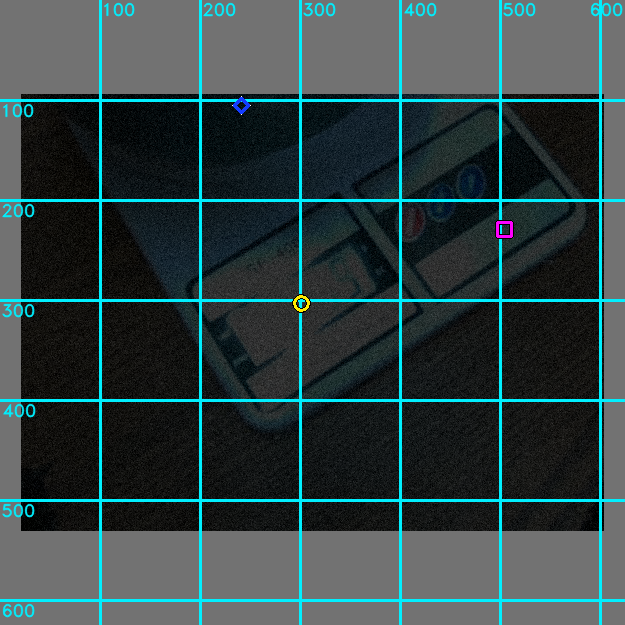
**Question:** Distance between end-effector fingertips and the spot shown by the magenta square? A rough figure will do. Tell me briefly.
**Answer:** About 15cm.

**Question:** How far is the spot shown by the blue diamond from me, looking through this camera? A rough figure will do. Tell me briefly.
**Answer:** Maybe 15cm.

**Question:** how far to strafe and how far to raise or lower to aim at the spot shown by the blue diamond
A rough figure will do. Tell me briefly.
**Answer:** That's 2cm to the left and 5cm up.

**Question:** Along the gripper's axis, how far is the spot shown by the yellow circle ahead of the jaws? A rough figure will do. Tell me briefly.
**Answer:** Around 11cm forward.

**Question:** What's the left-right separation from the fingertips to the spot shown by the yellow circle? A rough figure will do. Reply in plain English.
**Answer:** For the spot shown by the yellow circle: 1cm to the left.

